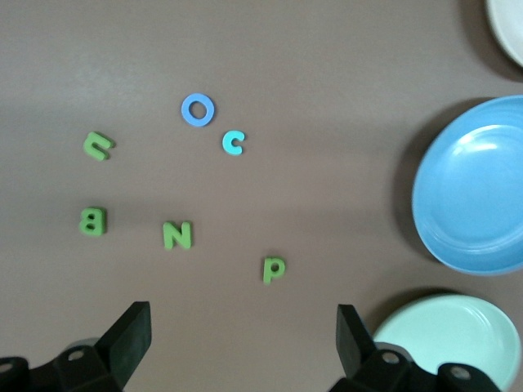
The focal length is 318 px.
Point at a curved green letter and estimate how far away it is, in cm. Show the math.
Position in the image: (99, 146)
Opposite edges: (92, 157), (103, 136)
Span in pixels = sqrt((103 - 92)**2 + (157 - 136)**2) = 24 px
Actual span ~ 2.5 cm
Depth = focal length * actual span / span in pixels = 318 * 2.5 / 24 = 33.1 cm
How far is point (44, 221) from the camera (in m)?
0.35
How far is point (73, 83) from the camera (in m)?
0.32
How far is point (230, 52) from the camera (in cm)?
31.8
